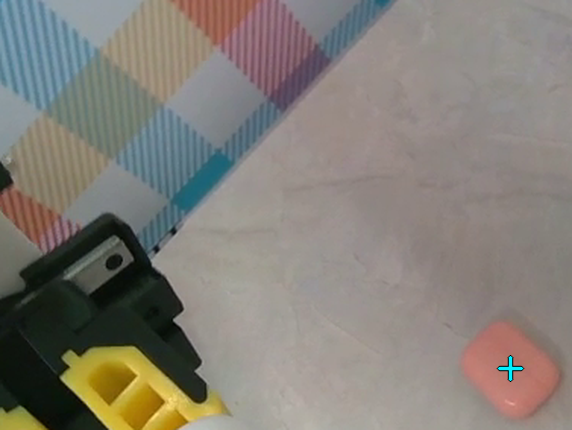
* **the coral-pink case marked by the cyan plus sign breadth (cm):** 5.8
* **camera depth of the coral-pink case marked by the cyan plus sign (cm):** 35.8
